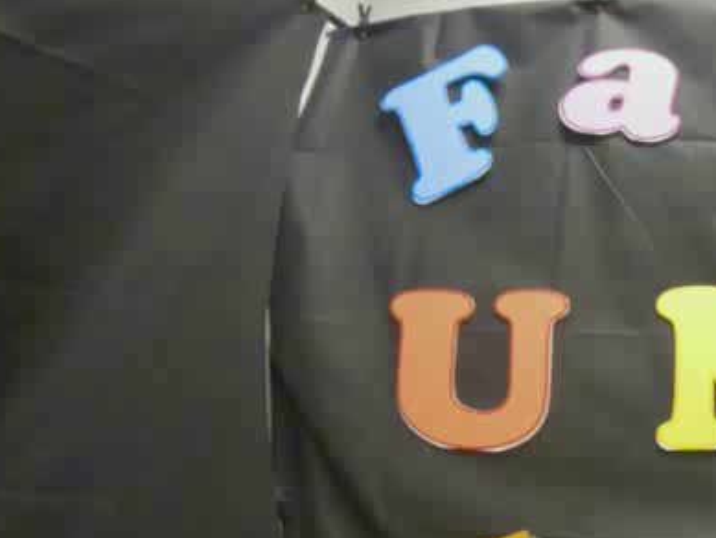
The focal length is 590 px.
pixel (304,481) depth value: 1.062 m
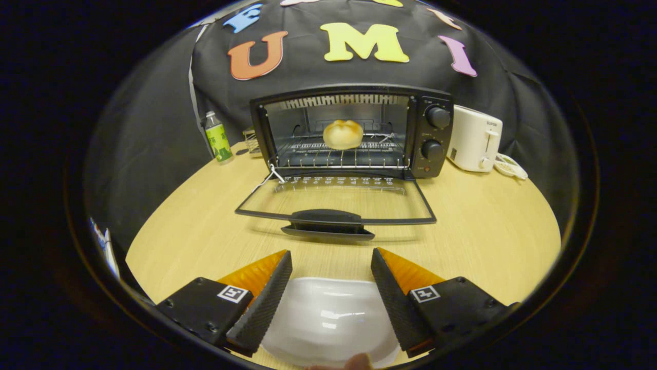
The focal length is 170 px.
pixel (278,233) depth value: 0.217 m
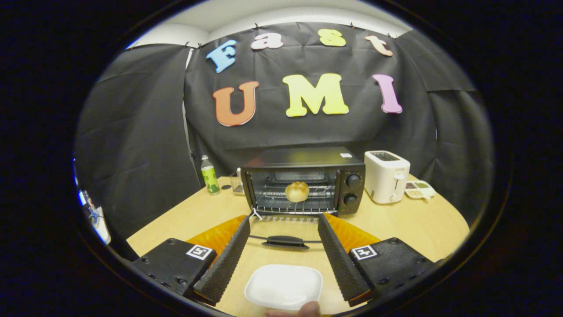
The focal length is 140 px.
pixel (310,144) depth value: 0.743 m
